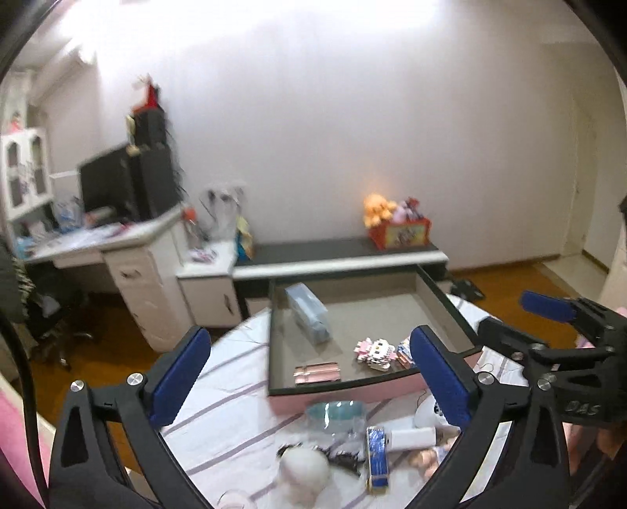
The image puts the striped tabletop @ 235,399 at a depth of 25 cm.
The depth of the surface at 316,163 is 125 cm.
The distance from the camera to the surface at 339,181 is 130 cm.
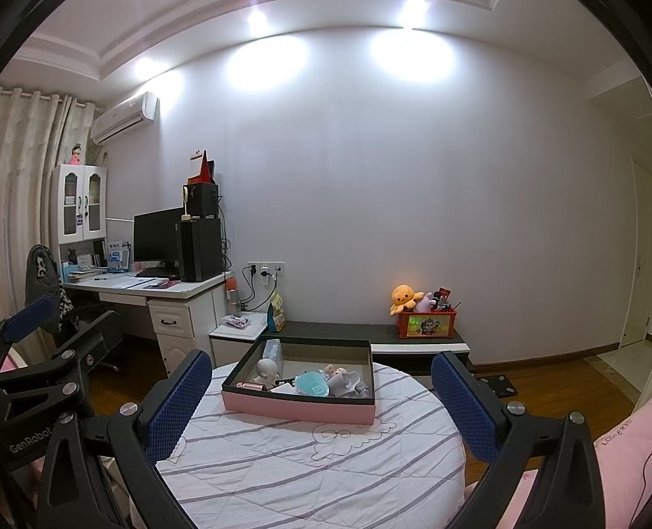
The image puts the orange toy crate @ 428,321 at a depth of 134 cm.
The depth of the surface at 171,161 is 162 cm.
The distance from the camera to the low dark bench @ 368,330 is 151 cm.
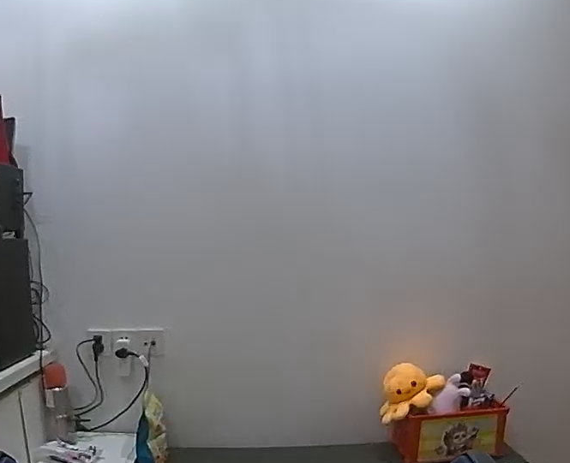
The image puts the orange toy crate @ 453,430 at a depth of 136 cm.
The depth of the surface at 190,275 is 154 cm.
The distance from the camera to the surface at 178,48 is 158 cm.
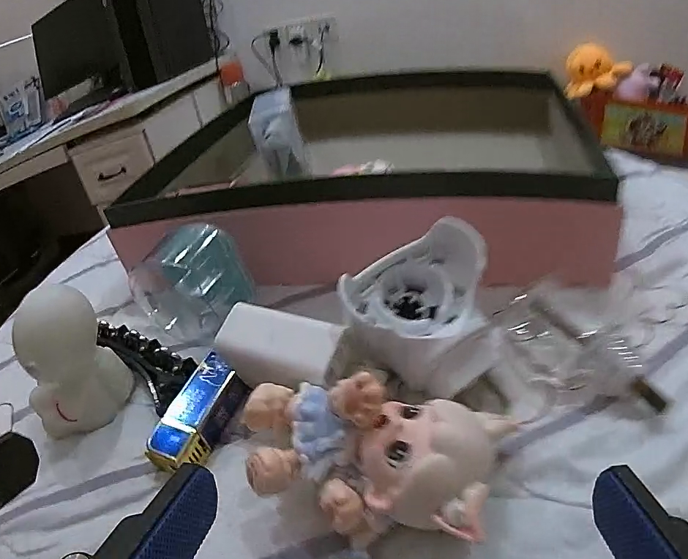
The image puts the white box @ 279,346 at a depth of 15 cm.
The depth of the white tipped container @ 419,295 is 17 cm.
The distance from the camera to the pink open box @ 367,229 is 20 cm.
